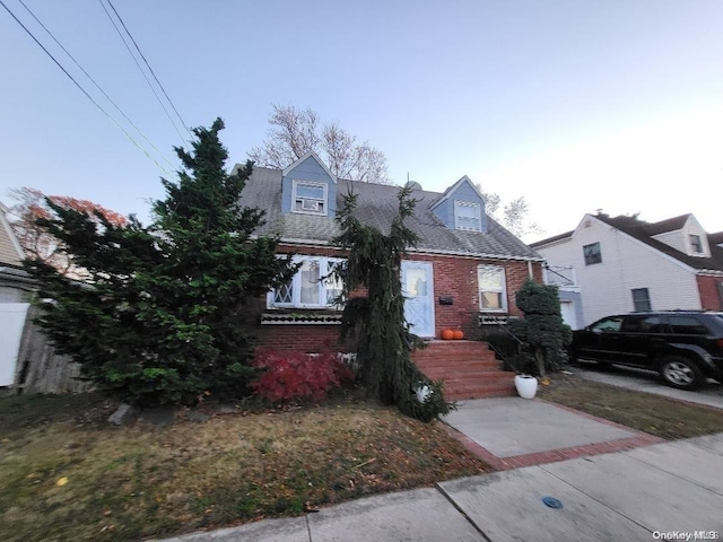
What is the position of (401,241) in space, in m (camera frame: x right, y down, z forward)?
(0.73, -0.55, 5.47)

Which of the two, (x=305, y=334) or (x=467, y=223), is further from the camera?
(x=467, y=223)

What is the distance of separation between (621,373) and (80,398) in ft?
45.5

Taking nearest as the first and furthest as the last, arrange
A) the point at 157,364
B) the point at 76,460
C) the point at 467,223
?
the point at 76,460 → the point at 157,364 → the point at 467,223

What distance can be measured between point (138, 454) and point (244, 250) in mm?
2882

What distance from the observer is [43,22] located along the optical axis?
16.3ft

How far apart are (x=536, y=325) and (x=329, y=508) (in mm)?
7053

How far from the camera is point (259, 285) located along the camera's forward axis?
5234mm

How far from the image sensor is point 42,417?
4508 mm

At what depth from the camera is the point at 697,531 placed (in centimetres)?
246

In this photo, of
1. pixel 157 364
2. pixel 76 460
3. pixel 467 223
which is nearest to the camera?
pixel 76 460

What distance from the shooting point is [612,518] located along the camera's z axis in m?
2.61

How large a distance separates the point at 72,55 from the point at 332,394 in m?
7.93

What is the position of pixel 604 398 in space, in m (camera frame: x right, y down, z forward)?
(5.35, 2.79, 6.59)

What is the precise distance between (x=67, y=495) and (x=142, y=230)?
3283 mm

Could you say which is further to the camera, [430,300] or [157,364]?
[430,300]

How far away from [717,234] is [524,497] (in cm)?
2762

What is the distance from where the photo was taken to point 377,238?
17.6 feet

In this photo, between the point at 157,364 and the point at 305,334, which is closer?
the point at 157,364

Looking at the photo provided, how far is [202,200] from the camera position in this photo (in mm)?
5438

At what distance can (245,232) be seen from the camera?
5.86 meters

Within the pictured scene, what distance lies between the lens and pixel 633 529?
248 centimetres

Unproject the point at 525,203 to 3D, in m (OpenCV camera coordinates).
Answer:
(13.50, -5.52, 24.61)
